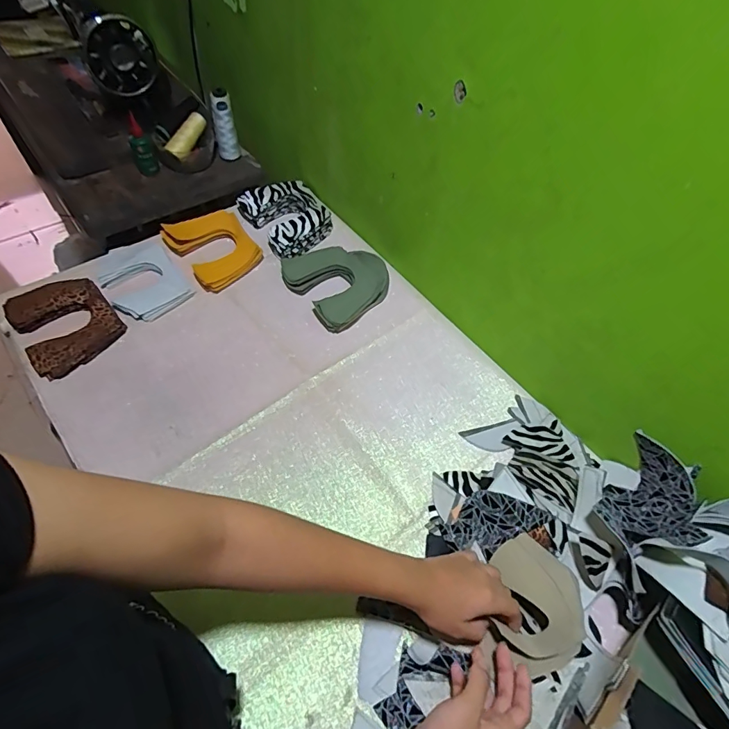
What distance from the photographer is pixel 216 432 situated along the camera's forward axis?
2.065 feet

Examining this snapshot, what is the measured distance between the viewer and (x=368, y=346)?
0.733 metres

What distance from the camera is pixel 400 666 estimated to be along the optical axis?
1.594 ft

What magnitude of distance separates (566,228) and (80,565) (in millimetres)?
570

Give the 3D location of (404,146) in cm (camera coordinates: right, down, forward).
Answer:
(6.2, -33.9, 67.4)

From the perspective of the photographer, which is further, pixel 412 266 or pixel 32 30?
pixel 32 30

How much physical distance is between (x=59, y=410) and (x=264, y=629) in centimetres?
42.2

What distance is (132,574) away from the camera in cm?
26.4

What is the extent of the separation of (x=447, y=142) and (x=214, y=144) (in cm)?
60.6

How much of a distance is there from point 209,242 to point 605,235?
657 mm

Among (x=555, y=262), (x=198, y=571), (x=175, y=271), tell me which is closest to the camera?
(x=198, y=571)

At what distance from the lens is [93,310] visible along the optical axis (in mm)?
701

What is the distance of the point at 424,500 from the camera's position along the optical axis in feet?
1.964

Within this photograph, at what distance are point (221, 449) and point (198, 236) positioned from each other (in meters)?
0.421

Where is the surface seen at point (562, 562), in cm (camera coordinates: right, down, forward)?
(24.0, 24.0, 52.6)

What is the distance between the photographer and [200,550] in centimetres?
30.9

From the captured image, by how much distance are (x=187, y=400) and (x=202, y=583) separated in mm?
379

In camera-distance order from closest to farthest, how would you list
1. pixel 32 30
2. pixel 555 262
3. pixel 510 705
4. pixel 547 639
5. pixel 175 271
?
pixel 510 705, pixel 547 639, pixel 555 262, pixel 175 271, pixel 32 30

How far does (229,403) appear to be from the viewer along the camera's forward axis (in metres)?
0.659

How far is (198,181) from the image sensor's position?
96.5 cm

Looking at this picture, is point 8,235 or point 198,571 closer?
point 198,571

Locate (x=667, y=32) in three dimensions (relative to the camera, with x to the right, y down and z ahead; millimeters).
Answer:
(261, -286, 374)

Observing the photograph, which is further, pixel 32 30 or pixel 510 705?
pixel 32 30
